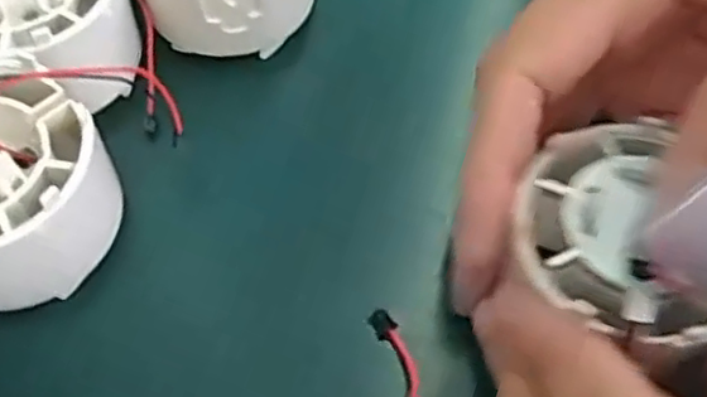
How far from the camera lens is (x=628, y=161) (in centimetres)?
17.3

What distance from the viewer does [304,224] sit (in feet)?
0.783

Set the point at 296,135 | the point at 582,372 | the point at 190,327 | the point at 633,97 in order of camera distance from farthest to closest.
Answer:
the point at 296,135, the point at 190,327, the point at 633,97, the point at 582,372

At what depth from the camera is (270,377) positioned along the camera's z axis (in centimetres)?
22.1

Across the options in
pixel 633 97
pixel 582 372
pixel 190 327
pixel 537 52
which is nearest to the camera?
pixel 582 372

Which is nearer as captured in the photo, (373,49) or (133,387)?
(133,387)

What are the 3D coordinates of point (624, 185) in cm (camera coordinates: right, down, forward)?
(5.7, -0.3, 17.0)

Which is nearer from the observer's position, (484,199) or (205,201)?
(484,199)

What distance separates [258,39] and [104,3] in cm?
4.7

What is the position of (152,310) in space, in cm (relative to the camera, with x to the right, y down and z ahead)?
(-5.4, 3.0, 21.7)

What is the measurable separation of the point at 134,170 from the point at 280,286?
5.2cm

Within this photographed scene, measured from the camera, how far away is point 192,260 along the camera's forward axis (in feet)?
0.741

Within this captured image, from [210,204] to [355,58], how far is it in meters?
0.065

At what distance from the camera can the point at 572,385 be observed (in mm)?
144

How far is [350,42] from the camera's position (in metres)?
0.252

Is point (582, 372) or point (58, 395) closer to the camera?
point (582, 372)

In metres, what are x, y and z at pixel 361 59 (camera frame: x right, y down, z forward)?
(0.003, -0.043, 0.253)

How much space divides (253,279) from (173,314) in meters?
0.024

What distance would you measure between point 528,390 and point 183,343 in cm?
10.1

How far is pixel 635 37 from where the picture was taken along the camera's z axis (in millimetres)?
169

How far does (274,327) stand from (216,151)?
53 millimetres

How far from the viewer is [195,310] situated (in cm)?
22.1

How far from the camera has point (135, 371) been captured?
20.8 cm
